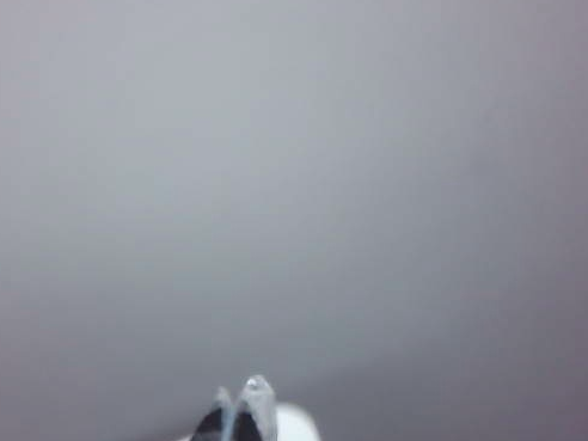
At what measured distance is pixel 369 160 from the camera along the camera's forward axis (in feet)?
2.594

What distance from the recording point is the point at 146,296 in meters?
0.818

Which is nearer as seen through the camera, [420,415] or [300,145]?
[300,145]

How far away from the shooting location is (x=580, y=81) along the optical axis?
793 mm

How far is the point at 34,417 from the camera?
2.834 feet

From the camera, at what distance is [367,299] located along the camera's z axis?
2.881 ft

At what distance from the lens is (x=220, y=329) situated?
0.859 meters

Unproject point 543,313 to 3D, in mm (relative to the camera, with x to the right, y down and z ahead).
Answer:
(419, 156, 941)

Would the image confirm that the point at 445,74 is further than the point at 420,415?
No

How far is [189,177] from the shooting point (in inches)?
29.82

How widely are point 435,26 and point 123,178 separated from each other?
18.53 inches

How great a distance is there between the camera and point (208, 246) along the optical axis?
80.2 cm

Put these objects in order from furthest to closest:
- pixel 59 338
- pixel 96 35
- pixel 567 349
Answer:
pixel 567 349 → pixel 59 338 → pixel 96 35

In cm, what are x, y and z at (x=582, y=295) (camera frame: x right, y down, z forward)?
(48.4, 12.6, 94.0)

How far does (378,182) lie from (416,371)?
0.352 m

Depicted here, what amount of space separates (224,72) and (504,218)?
0.487 metres

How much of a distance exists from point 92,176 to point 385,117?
415 mm

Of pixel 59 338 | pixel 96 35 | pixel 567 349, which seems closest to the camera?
pixel 96 35

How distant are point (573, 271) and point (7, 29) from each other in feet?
2.982

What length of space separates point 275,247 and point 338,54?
0.294 meters

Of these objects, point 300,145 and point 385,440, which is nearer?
point 300,145

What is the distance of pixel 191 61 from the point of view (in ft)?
2.283

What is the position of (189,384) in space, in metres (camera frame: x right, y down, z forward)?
(-0.170, 0.265, 0.887)
